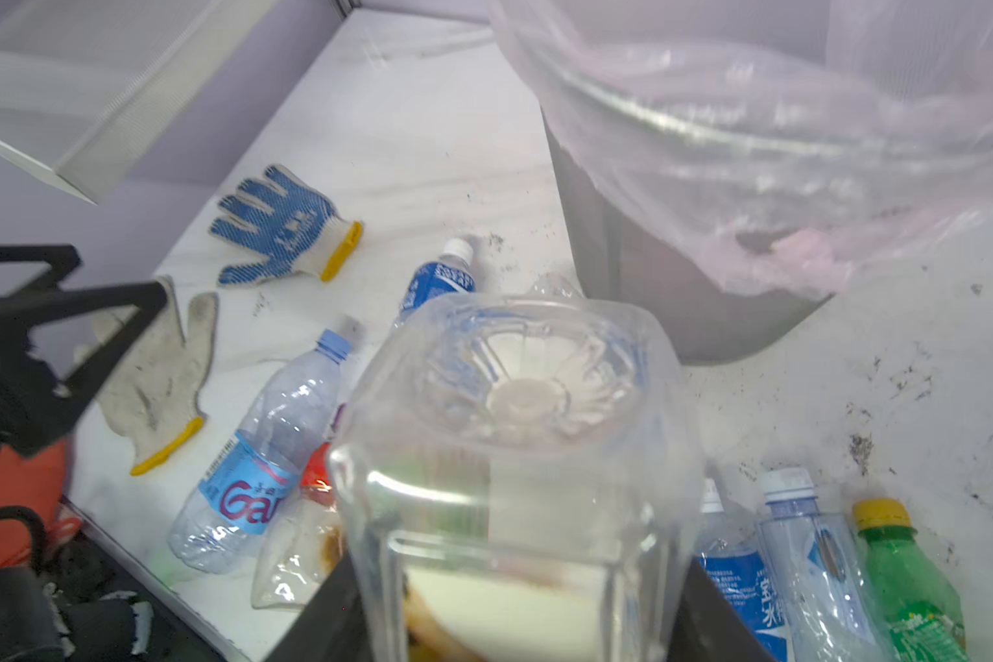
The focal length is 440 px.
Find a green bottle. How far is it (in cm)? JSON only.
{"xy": [918, 598], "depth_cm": 24.9}
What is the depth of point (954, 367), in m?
0.344
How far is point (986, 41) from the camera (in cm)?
21.5
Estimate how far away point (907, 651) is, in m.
0.248
